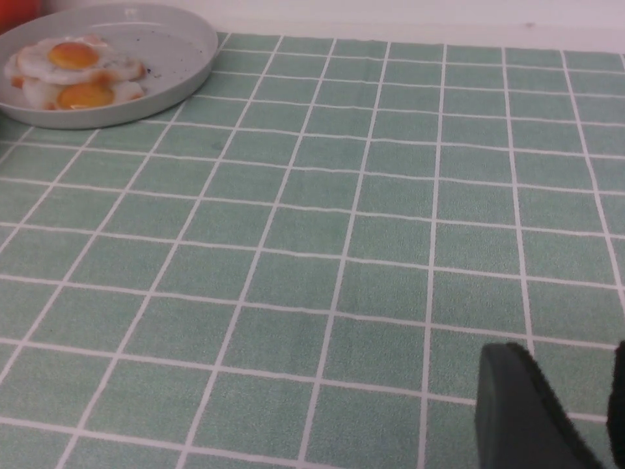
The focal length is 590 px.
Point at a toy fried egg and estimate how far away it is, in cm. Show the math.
Pixel: (67, 60)
Edge pixels: (6, 64), (130, 56)
Apparent size = √((130 - 6)² + (64 - 56)²) = 124 px
True size ≈ 9.9 cm
Depth = focal length · true size / apparent size = 590 · 9.9 / 124 = 47.1 cm
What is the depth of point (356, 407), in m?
0.258
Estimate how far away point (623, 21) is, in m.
0.507
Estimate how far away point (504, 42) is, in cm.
51.6
